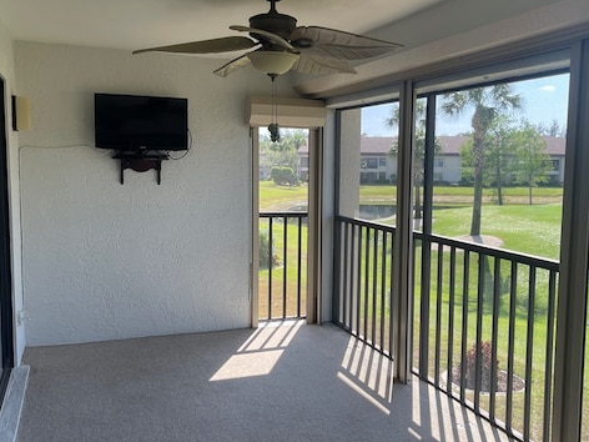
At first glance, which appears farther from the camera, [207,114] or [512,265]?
[207,114]

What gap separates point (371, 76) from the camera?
136 inches

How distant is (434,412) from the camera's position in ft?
9.87

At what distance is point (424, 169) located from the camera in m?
3.29

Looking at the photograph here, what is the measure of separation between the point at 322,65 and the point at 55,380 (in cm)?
255

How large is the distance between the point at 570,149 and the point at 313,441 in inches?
71.9

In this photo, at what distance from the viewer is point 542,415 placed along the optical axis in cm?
269

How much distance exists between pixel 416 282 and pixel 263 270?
1.54 m

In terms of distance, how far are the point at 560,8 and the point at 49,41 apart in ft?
10.8

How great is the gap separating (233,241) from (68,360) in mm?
1478

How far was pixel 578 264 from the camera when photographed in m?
2.18

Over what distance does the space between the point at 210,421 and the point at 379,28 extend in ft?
8.11

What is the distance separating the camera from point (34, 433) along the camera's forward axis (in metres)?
2.77

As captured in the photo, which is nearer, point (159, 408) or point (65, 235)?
point (159, 408)

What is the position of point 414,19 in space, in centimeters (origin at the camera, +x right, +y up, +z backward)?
(67, 112, -293)

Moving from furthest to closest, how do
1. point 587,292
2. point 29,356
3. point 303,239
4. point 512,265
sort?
point 303,239, point 29,356, point 512,265, point 587,292

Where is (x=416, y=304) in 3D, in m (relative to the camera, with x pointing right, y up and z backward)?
(0.79, -0.54, -3.46)

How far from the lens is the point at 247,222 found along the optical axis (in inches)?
175

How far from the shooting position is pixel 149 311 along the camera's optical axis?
168 inches

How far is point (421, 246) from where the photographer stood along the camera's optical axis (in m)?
3.38

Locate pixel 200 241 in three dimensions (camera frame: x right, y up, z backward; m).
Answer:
(-0.76, -0.16, -4.35)

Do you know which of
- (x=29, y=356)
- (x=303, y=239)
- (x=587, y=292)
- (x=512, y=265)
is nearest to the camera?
(x=587, y=292)

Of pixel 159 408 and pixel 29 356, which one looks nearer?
pixel 159 408
